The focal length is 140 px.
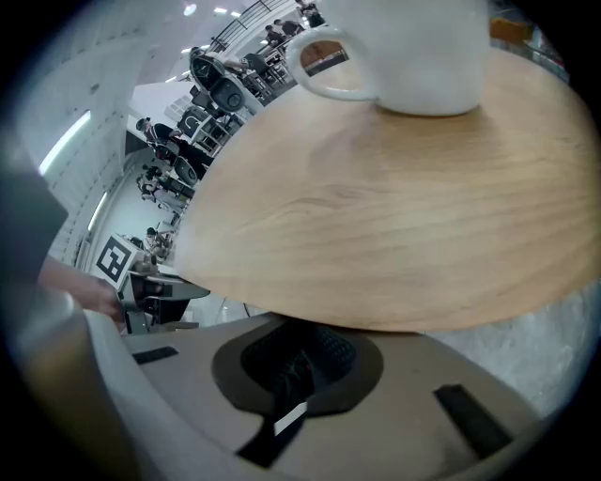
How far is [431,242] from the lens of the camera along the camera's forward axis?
0.154 ft

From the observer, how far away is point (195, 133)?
2.031 m

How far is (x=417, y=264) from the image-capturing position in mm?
48

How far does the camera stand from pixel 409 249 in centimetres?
5.2

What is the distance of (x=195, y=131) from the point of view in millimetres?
2023

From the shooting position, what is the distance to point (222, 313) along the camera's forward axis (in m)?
0.868

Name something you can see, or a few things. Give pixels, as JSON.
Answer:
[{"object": "cup", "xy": [405, 56]}]

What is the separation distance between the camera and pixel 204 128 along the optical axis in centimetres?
209.4
